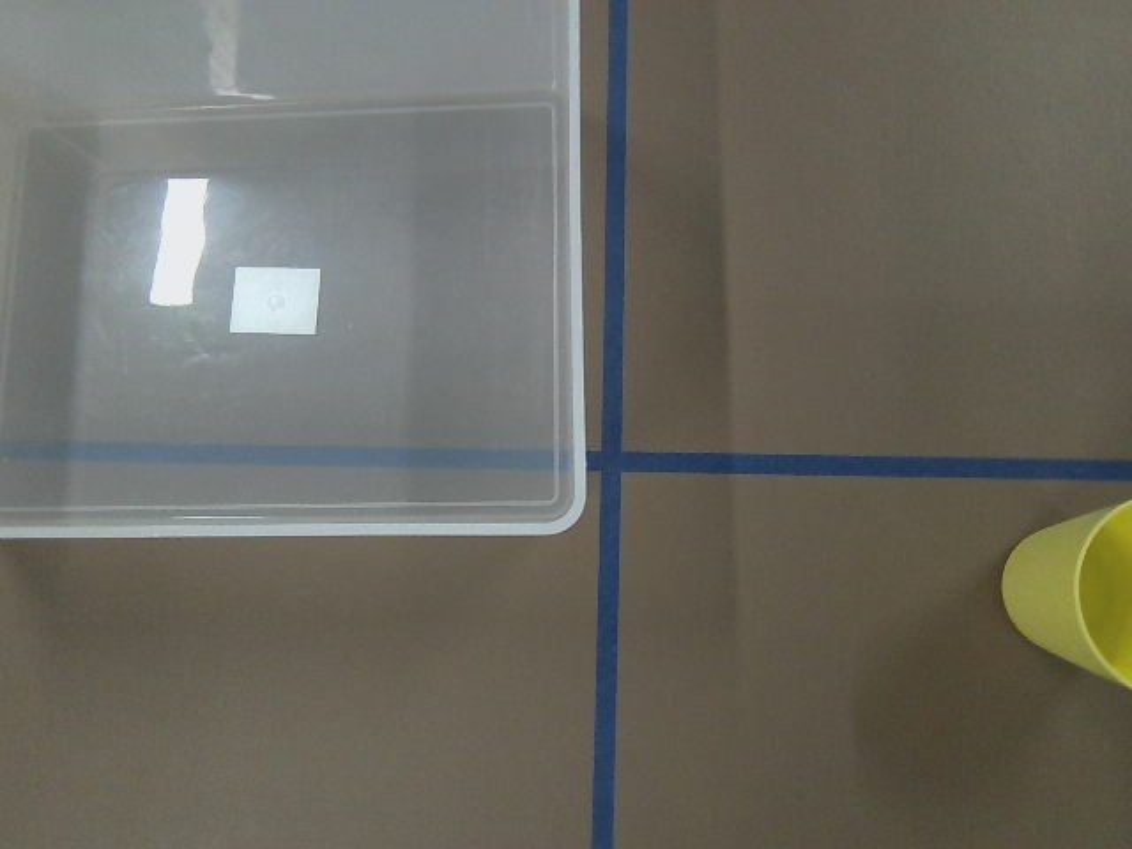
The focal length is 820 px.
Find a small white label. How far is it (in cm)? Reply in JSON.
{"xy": [273, 299], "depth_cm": 42.1}
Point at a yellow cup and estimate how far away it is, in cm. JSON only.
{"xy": [1067, 579], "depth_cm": 33.0}
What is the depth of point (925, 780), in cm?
37.6
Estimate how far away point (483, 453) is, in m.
0.406
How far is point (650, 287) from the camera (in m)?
0.413
